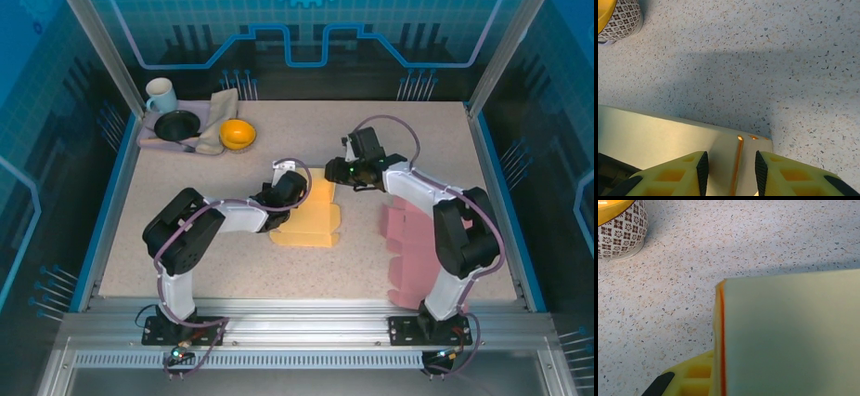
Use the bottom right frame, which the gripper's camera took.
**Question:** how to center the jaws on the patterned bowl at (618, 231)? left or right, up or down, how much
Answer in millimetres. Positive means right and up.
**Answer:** (-114, 61)

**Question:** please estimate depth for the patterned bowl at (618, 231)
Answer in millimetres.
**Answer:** 158

